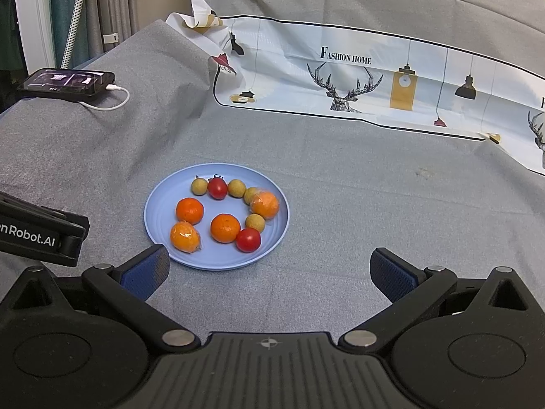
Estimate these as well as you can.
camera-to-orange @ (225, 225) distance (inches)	15.0
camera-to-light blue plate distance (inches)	14.8
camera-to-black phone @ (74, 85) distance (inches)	14.6
